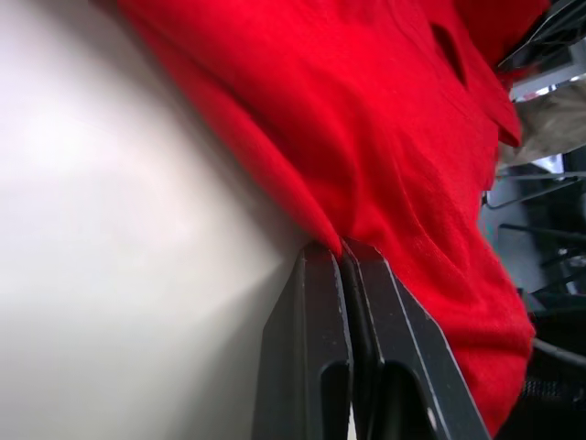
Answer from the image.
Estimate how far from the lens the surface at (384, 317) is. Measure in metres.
approx. 0.064 m
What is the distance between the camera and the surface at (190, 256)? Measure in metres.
approx. 0.080 m
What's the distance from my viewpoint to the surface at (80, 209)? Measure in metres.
approx. 0.068 m
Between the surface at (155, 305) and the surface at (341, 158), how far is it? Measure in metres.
approx. 0.052 m
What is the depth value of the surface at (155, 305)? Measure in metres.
approx. 0.073 m
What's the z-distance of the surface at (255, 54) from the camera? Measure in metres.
approx. 0.075 m
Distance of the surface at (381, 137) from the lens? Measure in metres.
approx. 0.093 m
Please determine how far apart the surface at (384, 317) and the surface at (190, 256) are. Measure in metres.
approx. 0.043 m
